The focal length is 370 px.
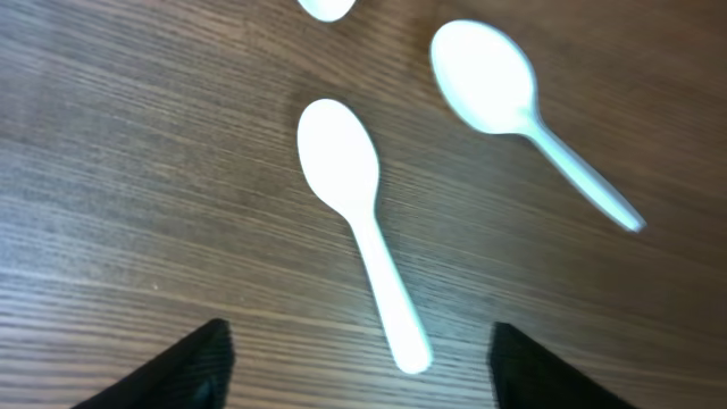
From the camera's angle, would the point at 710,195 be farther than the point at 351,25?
Yes

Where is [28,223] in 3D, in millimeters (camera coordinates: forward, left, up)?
(161, 146, -9)

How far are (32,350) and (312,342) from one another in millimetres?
136

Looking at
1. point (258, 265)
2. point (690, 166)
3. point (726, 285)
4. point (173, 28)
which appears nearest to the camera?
point (173, 28)

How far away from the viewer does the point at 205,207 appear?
0.564 ft

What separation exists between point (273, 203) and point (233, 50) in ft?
0.228

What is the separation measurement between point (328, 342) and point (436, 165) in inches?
4.46

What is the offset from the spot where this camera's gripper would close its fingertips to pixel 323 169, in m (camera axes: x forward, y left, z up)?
(0.071, 0.016, 0.050)

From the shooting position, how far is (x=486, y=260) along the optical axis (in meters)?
0.207

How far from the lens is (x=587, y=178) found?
20.1 centimetres

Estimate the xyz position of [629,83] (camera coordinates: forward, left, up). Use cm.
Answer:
(19.1, -14.1, 6.3)

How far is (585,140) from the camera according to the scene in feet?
0.642

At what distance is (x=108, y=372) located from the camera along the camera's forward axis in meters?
0.187

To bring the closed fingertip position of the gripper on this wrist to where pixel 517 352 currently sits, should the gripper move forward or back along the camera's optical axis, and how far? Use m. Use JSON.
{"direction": "back", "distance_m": 0.017}

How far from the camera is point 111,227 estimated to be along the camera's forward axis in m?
0.167

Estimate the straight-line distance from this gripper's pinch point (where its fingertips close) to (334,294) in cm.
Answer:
10.4

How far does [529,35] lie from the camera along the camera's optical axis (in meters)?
0.175

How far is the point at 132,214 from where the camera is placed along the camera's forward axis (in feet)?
0.548

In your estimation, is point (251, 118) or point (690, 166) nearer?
point (251, 118)

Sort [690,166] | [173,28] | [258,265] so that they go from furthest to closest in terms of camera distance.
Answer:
[690,166]
[258,265]
[173,28]

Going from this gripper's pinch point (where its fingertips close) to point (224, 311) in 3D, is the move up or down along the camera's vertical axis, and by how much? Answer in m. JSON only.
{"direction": "down", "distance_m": 0.021}

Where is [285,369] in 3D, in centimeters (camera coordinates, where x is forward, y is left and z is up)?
(20.5, 4.2, -9.3)

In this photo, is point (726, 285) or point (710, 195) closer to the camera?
point (710, 195)

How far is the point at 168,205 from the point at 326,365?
0.398ft

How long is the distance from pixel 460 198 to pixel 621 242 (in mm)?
112

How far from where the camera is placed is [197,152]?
16.4 centimetres

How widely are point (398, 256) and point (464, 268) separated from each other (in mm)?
40
